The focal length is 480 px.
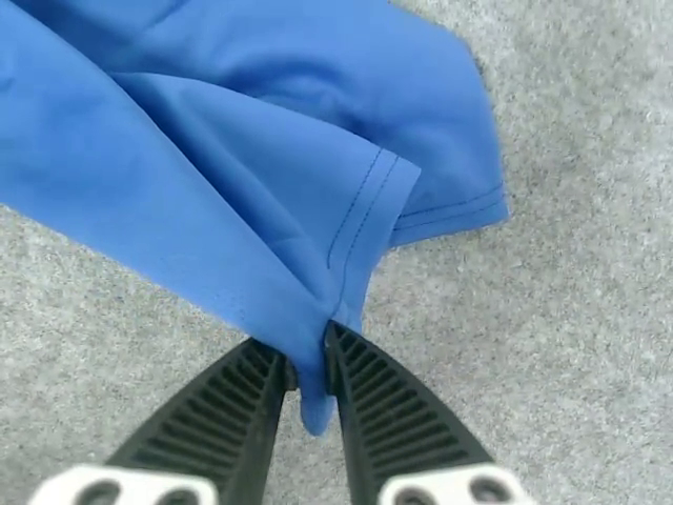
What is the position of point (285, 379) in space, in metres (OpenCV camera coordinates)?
(-0.012, 0.033, 0.121)

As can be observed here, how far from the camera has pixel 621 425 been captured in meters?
0.300

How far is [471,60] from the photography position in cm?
22.0

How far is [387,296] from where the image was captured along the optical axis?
25.6 cm

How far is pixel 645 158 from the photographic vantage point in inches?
10.46

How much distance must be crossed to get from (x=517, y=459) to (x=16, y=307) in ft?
0.940

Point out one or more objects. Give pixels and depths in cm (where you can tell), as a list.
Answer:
- blue shirt (243, 158)
- hemmed sleeve (442, 179): 21.8 cm

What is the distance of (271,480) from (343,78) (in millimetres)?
210

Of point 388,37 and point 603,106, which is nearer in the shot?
point 388,37

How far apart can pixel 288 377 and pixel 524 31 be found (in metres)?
0.214

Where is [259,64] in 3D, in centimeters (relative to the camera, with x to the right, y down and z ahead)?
(-3.1, -7.7, 20.2)

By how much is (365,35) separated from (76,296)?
0.178 m

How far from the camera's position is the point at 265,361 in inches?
4.51

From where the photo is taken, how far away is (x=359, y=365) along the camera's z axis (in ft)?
0.369

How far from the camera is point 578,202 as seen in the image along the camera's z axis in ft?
0.867

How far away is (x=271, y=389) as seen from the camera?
10.7cm

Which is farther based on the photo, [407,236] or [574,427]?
[574,427]

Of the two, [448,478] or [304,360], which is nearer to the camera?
[448,478]
